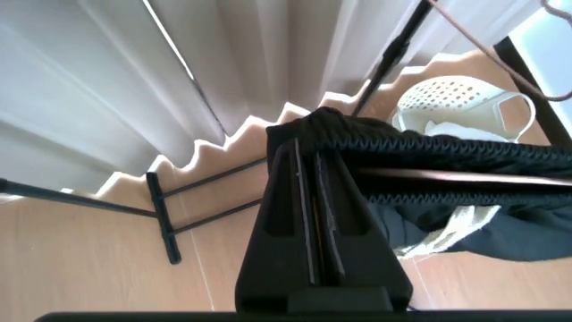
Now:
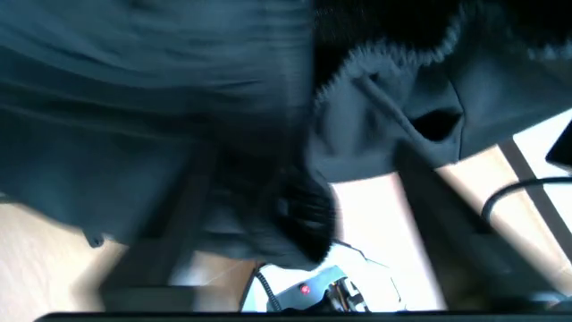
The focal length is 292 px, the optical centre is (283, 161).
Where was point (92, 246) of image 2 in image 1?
[171, 263]
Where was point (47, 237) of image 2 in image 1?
[135, 246]
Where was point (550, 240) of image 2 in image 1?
out of view
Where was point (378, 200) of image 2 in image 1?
[455, 273]
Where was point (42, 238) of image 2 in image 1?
[131, 246]
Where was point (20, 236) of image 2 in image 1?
[114, 240]
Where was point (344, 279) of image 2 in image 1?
out of view
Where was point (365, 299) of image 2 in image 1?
out of view
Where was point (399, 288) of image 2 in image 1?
out of view
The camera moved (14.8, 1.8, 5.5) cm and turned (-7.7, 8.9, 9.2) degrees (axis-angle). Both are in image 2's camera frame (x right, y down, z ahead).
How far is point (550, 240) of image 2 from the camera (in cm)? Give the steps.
In image 1: out of view, so can't triangulate
Estimated depth ≈ 133.6 cm
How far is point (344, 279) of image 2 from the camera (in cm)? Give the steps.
In image 1: out of view, so can't triangulate
Estimated depth ≈ 99.2 cm
